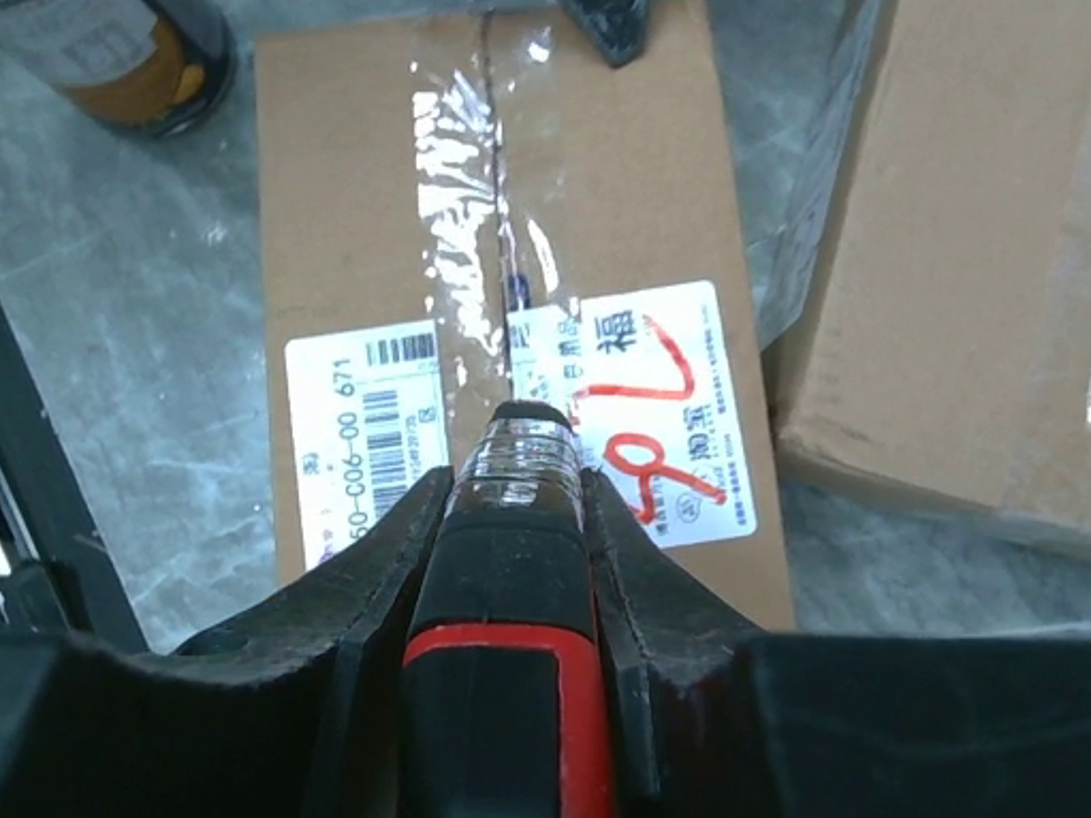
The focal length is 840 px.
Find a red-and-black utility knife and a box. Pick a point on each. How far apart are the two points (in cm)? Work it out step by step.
Red-and-black utility knife: pixel (509, 784), depth ≈ 7.0 cm
Box: pixel (502, 214), depth ≈ 25.9 cm
Offset in the image plane ≈ 8.7 cm
Depth offset = 25.9 − 7.0 = 18.9 cm
Distance = √(offset in the image plane² + depth offset²) = √(8.7² + 18.9²) = 20.8 cm
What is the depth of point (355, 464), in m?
0.25
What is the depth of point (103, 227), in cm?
36.4
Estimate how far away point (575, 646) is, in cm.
8.5
